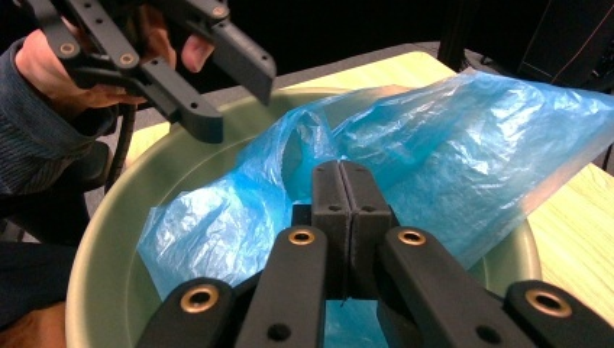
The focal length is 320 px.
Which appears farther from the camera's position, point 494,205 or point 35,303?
point 35,303

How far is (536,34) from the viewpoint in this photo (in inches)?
52.92

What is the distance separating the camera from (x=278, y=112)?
0.237 m

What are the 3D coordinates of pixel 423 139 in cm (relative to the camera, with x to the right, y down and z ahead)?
(4.8, -1.4, 13.0)

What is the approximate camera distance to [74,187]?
0.390 m

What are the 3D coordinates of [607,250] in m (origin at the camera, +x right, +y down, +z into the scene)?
(0.320, 0.081, 0.333)

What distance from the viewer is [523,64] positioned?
1450 millimetres

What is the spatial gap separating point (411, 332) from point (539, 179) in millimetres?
88

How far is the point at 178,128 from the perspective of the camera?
0.211 metres

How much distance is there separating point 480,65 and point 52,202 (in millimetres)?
1889

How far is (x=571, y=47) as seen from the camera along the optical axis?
124.4 cm

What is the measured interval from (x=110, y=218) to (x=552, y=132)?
0.206 metres

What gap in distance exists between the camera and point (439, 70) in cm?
60.4

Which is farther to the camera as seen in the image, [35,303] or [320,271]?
[35,303]

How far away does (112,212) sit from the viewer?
0.170 m

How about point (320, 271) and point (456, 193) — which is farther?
point (456, 193)

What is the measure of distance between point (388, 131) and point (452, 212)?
0.042m

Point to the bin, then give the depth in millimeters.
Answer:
[102, 239], 159 millimeters
